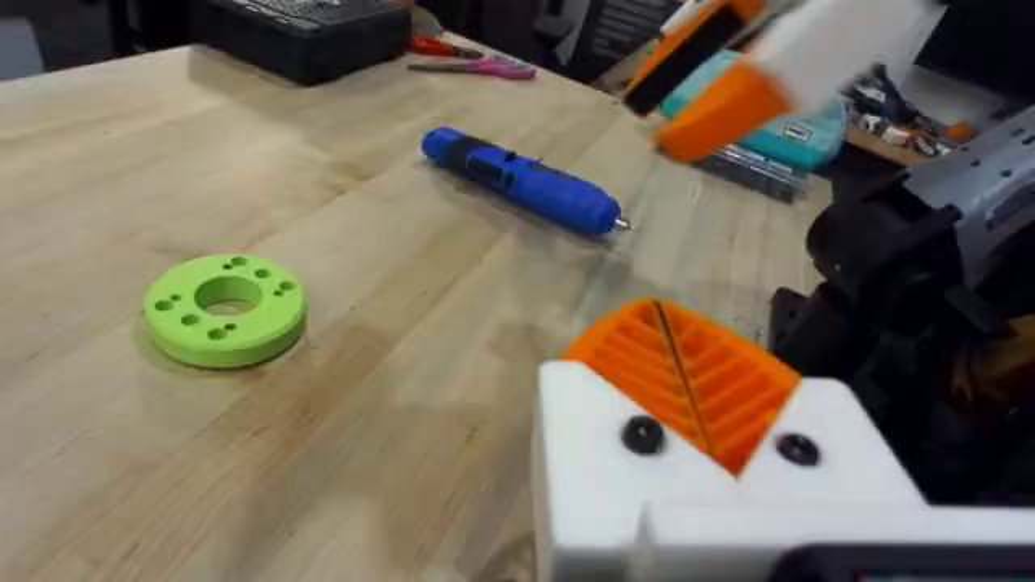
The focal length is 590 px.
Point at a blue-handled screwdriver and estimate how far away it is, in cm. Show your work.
Position in the image: (552, 193)
Opposite edges: (426, 137), (630, 228)
Apparent span = sqrt((630 - 426)**2 + (228 - 137)**2) = 223 px
Physical span ~ 22.2 cm
Depth = focal length * physical span / apparent span = 590 * 22.2 / 223 = 58.7 cm
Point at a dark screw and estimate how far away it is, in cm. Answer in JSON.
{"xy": [641, 434], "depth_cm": 10.9}
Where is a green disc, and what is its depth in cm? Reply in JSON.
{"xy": [223, 304], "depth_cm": 37.6}
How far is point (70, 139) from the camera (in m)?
0.480
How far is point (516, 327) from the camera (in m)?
0.434
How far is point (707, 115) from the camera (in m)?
0.240
